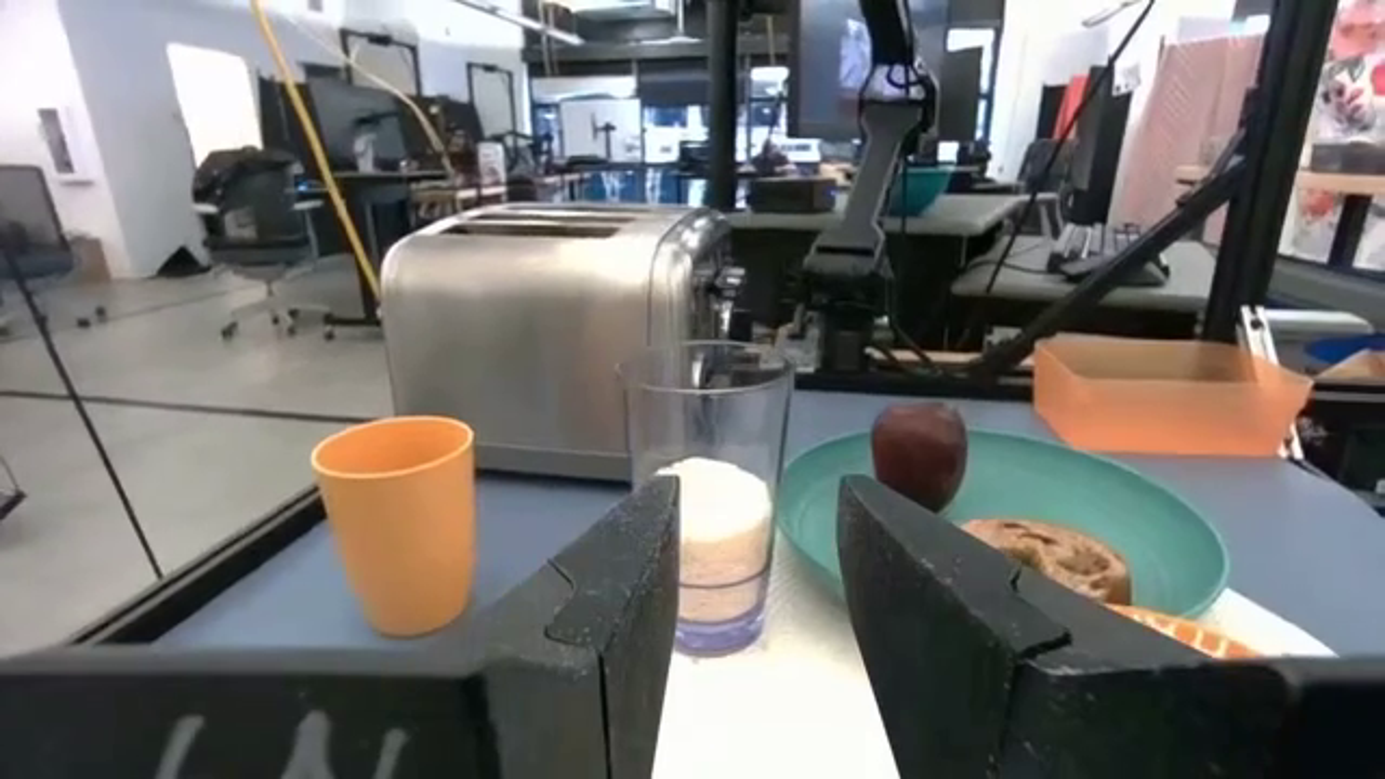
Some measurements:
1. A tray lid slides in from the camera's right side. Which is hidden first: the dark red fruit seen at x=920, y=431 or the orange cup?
The dark red fruit.
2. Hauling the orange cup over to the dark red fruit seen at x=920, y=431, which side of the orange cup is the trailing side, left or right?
Left.
